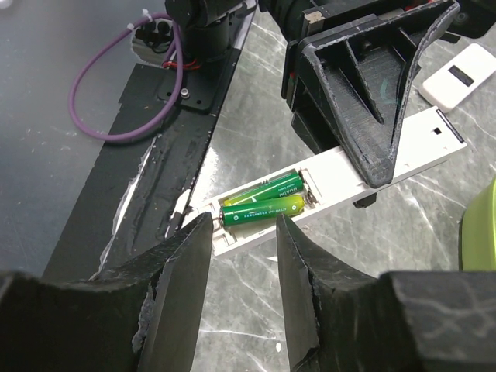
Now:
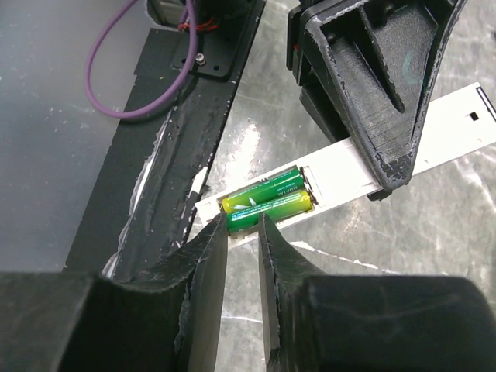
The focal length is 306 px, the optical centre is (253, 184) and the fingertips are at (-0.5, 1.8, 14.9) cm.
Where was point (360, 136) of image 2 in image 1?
[348, 140]
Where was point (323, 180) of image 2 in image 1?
[321, 182]
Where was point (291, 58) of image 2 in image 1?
[286, 85]
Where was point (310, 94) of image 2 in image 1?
[301, 116]
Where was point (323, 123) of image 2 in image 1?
[312, 138]
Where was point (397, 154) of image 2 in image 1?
[380, 157]
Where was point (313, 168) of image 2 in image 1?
[311, 171]
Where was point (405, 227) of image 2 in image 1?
[364, 241]
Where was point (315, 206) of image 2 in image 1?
[314, 205]
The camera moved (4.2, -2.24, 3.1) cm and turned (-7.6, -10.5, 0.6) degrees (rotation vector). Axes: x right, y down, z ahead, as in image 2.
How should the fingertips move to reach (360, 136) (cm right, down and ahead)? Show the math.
Same point in image 1: (348, 140)
Lens distortion: small
With the camera's turn undone = (348, 140) rotated by (7.6, 10.5, -0.6) degrees = (417, 91)
Disparity in x = 417 − 360 = 57 px
Pixels from centre = 417 − 253 = 164 px
Depth = (focal length × move right − pixels from centre × move ahead) / disparity = (306 × 4.2 − 164 × 3.1) / 57 = (1285.2 − 508.4) / 57 = 776.8 / 57 = 13.6 cm
Right of the camera = (x − centre x) × depth / focal length = (360 − 253) × 13.6 / 306 = 4.8 cm
Down from the camera = (y − centre y) × depth / focal length = (136 − 184) × 13.6 / 306 = -2.1 cm
Offset = (right, down, depth) − fingertips = (4.8, -2.1, 13.6) − (-0.5, 1.8, 14.9) = (5.3, -3.9, -1.3) cm
Between the fingers? no
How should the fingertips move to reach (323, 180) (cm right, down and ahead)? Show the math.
Same point in image 1: (321, 182)
Lens distortion: small
With the camera's turn undone = (321, 182) rotated by (7.6, 10.5, -0.6) degrees = (384, 139)
Disparity in x = 384 − 323 = 61 px
Pixels from centre = 384 − 253 = 131 px
Depth = (focal length × move right − pixels from centre × move ahead) / disparity = (306 × 4.2 − 131 × 3.1) / 61 = (1285.2 − 406.1) / 61 = 879.1 / 61 = 14.4 cm
Right of the camera = (x − centre x) × depth / focal length = (323 − 253) × 14.4 / 306 = 3.3 cm
Down from the camera = (y − centre y) × depth / focal length = (180 − 184) × 14.4 / 306 = -0.2 cm
Offset = (right, down, depth) − fingertips = (3.3, -0.2, 14.4) − (-0.5, 1.8, 14.9) = (3.8, -2.0, -0.5) cm
Between the fingers? maybe
